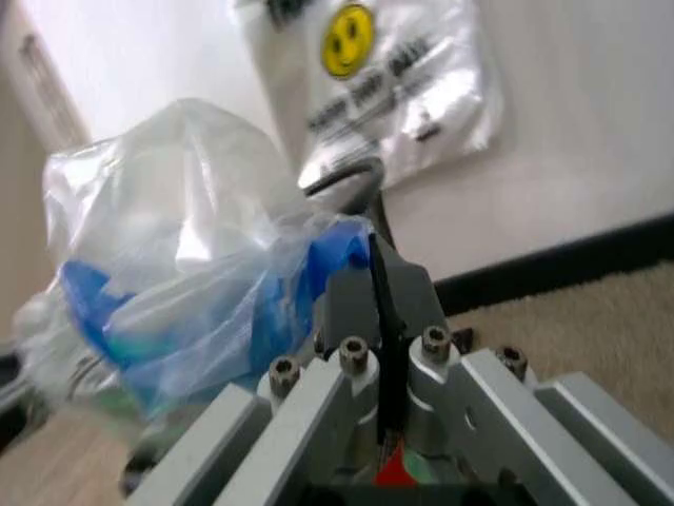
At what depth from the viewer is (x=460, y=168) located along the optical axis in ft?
1.617

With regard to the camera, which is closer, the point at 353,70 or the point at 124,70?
the point at 353,70

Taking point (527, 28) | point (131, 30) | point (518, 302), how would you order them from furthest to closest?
point (131, 30), point (518, 302), point (527, 28)

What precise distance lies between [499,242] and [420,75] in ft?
0.723

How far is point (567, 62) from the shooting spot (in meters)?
0.399

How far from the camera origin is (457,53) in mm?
393

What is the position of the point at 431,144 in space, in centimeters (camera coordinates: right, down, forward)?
(12.6, -10.9, 44.4)

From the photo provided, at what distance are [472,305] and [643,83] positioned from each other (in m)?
0.295

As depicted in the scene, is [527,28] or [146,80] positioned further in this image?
[146,80]

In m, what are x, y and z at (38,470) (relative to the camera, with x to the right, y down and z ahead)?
(-0.936, 0.506, 1.075)

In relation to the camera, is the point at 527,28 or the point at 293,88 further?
the point at 293,88

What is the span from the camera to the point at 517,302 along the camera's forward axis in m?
0.513

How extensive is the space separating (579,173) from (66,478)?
4.067ft

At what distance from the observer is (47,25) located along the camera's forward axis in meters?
0.828

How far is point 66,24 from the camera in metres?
0.795

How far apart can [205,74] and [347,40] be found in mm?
319

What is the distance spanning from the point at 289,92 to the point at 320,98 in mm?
50

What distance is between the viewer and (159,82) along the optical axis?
72.2cm

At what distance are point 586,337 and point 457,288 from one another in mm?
186

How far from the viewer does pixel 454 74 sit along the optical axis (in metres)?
0.401

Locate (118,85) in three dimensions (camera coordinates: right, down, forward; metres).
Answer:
(-0.499, -0.297, 0.785)

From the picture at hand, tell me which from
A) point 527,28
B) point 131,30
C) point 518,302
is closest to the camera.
point 527,28

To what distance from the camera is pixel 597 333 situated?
402mm
